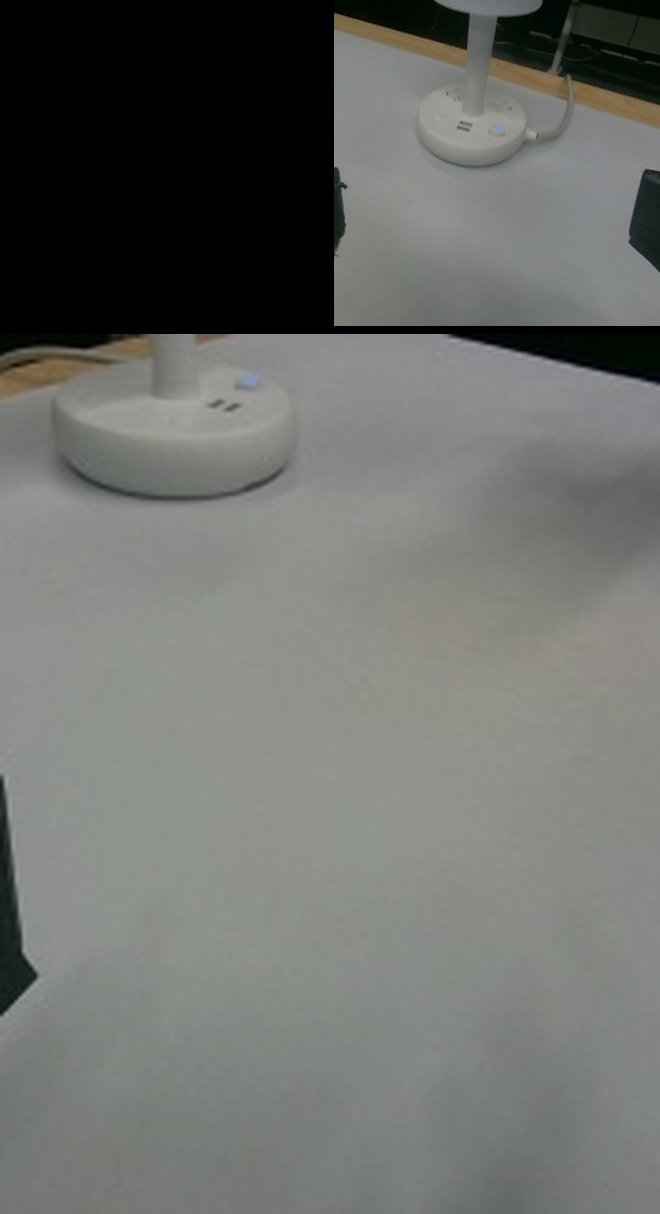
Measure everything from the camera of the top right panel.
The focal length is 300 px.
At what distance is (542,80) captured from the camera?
0.49 metres

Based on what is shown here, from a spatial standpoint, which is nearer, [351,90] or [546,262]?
[546,262]

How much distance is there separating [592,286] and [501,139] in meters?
0.14

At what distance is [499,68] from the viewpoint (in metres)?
0.50

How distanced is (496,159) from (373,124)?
148 mm

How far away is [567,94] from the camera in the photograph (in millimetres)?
464

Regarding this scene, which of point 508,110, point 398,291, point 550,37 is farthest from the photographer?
point 550,37

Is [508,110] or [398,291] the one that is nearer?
[398,291]

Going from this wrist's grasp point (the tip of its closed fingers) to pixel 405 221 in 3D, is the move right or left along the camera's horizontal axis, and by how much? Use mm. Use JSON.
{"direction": "left", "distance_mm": 70}

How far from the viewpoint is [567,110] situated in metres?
0.39

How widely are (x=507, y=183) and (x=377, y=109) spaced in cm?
18.3

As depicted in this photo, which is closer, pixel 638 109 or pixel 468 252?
pixel 468 252

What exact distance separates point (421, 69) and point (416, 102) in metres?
0.08

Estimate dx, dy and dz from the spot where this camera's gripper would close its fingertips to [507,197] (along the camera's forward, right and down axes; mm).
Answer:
(166, 16, 26)

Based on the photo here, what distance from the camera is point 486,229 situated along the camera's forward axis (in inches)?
9.84

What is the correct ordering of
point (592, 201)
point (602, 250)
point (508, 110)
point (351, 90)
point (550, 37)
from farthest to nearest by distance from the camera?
point (550, 37), point (351, 90), point (508, 110), point (592, 201), point (602, 250)

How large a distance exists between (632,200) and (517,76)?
0.27 metres

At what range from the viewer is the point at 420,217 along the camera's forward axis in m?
0.25

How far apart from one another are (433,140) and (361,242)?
0.379 ft

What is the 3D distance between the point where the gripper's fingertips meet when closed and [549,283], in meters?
0.15

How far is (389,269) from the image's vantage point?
211mm

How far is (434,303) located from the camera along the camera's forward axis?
7.90 inches

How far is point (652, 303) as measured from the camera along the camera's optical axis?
0.754ft

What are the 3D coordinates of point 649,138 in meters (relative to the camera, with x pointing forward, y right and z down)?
(0.380, 0.180, -0.030)

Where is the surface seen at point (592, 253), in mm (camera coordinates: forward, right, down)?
(251, 76, 73)

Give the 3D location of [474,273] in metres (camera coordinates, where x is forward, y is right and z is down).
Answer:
(0.221, -0.017, 0.083)

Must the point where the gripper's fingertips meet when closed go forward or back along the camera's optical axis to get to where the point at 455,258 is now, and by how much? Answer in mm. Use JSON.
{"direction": "forward", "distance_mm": 114}
